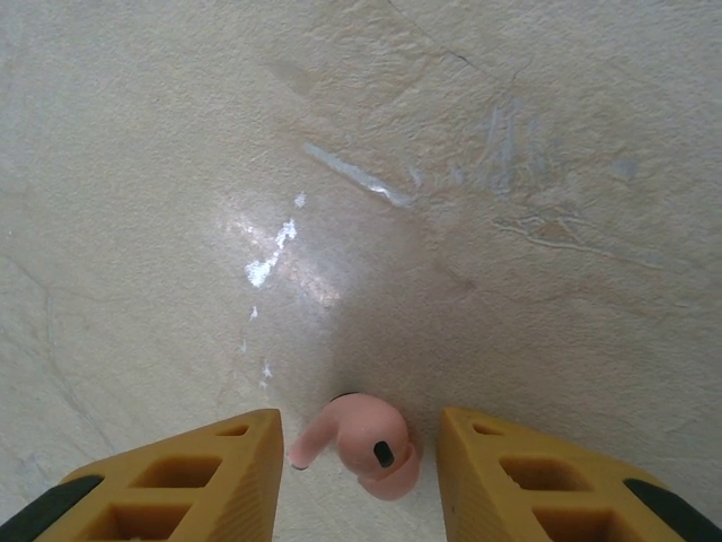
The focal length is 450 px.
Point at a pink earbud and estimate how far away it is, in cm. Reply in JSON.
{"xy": [369, 431], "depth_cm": 8.6}
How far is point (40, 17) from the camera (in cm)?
11.2
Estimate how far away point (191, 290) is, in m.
0.112
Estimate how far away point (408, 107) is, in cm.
8.3
